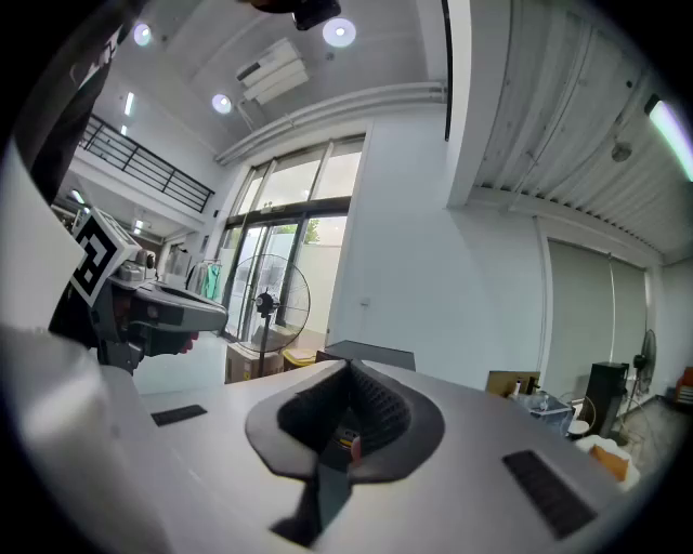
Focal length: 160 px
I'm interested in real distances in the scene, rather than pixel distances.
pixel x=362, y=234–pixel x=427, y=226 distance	2.6 ft.
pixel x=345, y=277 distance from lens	6.4 ft.
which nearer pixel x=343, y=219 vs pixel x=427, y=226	Pixel x=427, y=226.
